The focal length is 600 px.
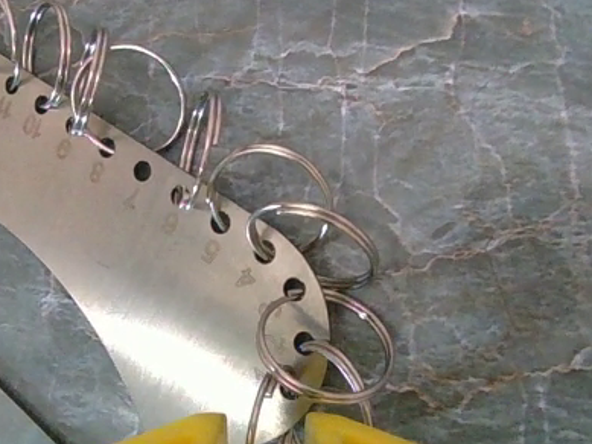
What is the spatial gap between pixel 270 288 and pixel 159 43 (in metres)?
0.055

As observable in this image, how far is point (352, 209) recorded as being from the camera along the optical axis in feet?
0.348

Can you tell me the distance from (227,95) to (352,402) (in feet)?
0.201

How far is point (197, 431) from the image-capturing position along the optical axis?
0.270ft

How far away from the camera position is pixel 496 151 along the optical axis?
9.9cm

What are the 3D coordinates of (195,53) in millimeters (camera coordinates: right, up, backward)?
(-20, 33, -117)

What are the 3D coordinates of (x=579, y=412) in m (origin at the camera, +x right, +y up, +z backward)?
(0.043, -0.029, -0.093)

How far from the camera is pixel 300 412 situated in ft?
0.343

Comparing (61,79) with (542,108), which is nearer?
(542,108)

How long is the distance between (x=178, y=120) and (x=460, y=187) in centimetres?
5.6

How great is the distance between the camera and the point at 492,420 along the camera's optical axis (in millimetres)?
97

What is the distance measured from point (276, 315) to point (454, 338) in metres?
0.031

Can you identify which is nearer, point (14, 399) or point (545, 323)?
point (545, 323)

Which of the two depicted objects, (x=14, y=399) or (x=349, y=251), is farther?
(x=14, y=399)

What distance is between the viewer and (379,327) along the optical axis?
0.103m

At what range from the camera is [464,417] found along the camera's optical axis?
99mm

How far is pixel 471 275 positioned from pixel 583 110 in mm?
31

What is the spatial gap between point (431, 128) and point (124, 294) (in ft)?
0.223

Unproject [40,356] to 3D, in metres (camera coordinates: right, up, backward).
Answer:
(-0.056, -0.029, -0.127)

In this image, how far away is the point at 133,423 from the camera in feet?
0.389

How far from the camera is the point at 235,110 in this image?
0.114 meters
